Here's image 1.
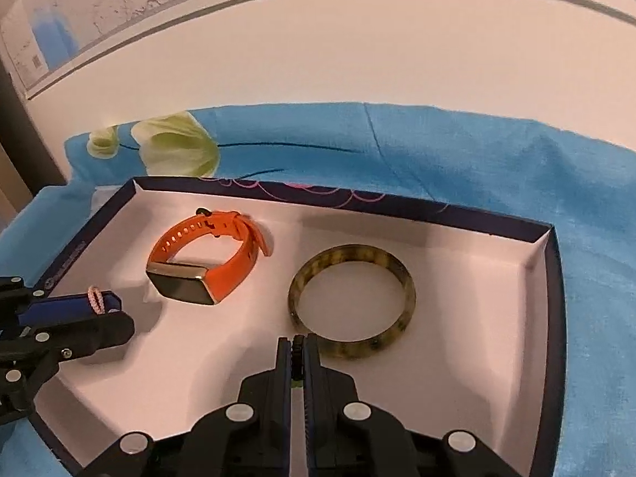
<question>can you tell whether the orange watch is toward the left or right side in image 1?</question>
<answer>Left</answer>
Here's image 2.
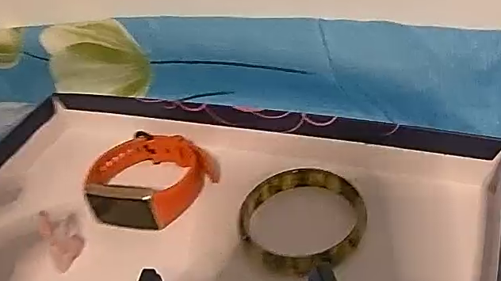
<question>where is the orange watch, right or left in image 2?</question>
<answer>Left</answer>
